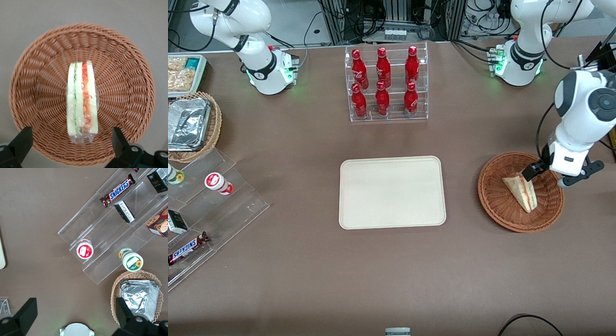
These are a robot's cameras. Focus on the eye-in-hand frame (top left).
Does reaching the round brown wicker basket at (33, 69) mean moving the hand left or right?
That's left.
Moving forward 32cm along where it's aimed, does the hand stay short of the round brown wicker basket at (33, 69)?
No
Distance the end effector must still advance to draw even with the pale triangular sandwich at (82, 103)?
6.3cm or so.
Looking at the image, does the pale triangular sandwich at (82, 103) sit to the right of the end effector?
Yes
